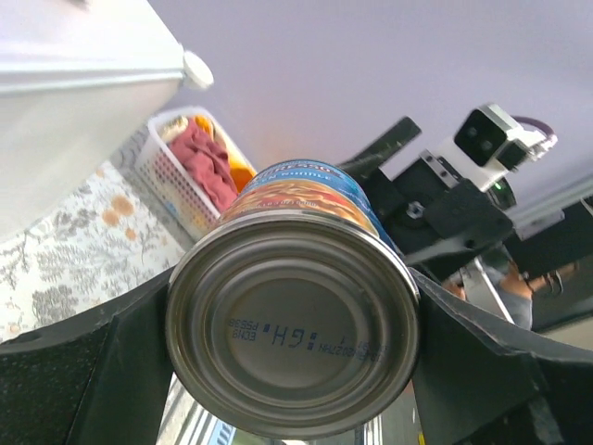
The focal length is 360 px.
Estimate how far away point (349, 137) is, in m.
0.82
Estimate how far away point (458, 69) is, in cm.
72.2
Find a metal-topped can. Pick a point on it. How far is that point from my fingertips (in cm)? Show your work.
Where the fingertips would meet: pixel (289, 272), depth ≈ 14.9 cm
Metal-topped can: pixel (293, 331), depth ≈ 10.7 cm
Forward = object depth − fingertip depth = 10.7 − 14.9 = -4.2 cm
Right of the fingertips ≈ 0.2 cm
Down from the fingertips ≈ 1.2 cm
Straight-line distance = √(forward² + right² + down²) = √((-4.2)² + 0.2² + 1.2²) = 4.4 cm
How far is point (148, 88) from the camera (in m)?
0.30
